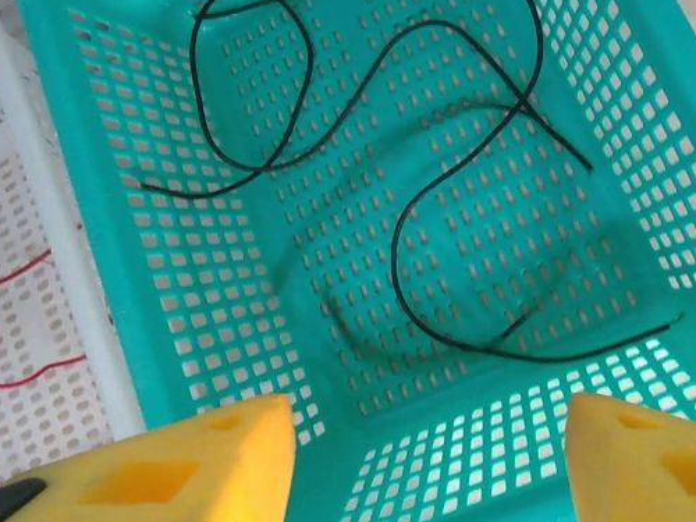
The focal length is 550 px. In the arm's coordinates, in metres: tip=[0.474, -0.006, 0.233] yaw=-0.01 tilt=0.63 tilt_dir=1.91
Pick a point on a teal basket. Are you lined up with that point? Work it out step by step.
Teal basket: at (430, 441)
Spot straight below the gripper: (521, 332)
Error right in the picture ≈ -0.044 m
Error up in the picture ≈ -0.053 m
Picture right, in the arm's axes = (cos(yaw), sin(yaw)) = (cos(-0.01), sin(-0.01)) = (1.000, -0.010)
Picture up, in the arm's axes = (-sin(yaw), cos(yaw)) = (0.010, 1.000)
Move = error right × picture right + error up × picture up = -0.044 × (1.000, -0.010) + (-0.053) × (0.010, 1.000) = (-0.045, -0.053) m
New position = tip + move = (0.474, -0.006) + (-0.045, -0.053) = (0.429, -0.059) m
Length of the move = √((-0.045)² + (-0.053)²) = 0.070 m
Lined up (within 0.02 m)? 0.070 ≥ 0.02, so no
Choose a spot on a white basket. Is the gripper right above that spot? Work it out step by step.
White basket: at (43, 421)
Spot straight below the gripper: (521, 332)
Error right in the picture ≈ -0.308 m
Error up in the picture ≈ -0.062 m
Picture right, in the arm's axes = (cos(yaw), sin(yaw)) = (cos(-0.01), sin(-0.01)) = (1.000, -0.010)
Picture up, in the arm's axes = (-sin(yaw), cos(yaw)) = (0.010, 1.000)
Move = error right × picture right + error up × picture up = -0.308 × (1.000, -0.010) + (-0.062) × (0.010, 1.000) = (-0.309, -0.059) m
New position = tip + move = (0.474, -0.006) + (-0.309, -0.059) = (0.165, -0.065) m
Length of the move = √((-0.309)² + (-0.059)²) = 0.315 m
Lined up (within 0.02 m)? 0.315 ≥ 0.02, so no
